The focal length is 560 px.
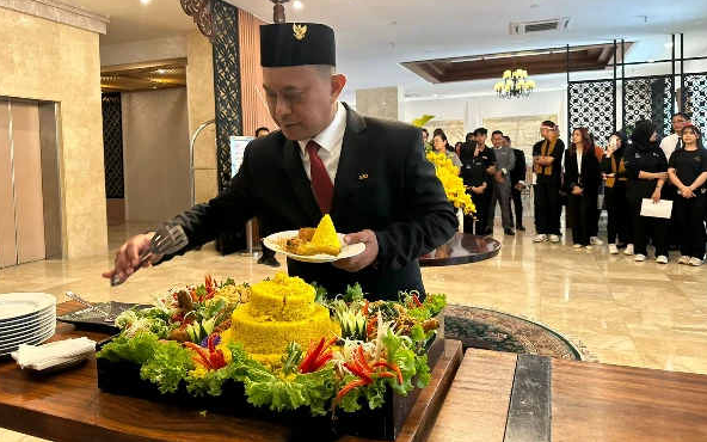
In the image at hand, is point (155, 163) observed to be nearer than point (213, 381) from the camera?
No

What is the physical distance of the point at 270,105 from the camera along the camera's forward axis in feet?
4.42

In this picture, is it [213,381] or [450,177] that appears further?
[450,177]

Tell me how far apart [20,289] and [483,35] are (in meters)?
8.58

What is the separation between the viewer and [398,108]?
16.9 meters

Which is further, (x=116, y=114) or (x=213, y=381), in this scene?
(x=116, y=114)

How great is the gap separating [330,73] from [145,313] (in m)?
0.71

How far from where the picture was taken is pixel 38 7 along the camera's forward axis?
7.41 meters

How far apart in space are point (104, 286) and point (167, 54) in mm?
5120

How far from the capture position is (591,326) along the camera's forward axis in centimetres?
432

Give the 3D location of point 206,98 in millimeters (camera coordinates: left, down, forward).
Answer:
(2317, -1924, 8826)

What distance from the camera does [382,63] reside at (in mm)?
13129

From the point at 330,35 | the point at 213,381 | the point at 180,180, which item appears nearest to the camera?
the point at 213,381

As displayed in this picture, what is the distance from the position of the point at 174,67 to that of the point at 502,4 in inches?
229

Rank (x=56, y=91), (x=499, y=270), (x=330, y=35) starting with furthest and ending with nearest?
(x=56, y=91) > (x=499, y=270) > (x=330, y=35)

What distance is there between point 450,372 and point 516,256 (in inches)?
264

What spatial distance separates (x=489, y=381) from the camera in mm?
1105

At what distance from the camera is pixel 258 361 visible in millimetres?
939

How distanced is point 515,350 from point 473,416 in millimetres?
2983

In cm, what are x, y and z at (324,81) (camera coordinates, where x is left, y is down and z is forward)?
(7, -34, 137)

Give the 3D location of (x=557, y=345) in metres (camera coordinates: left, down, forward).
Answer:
(-1.39, 0.85, 3.85)

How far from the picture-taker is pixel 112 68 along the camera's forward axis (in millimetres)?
10427

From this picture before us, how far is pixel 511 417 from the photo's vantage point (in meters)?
0.93
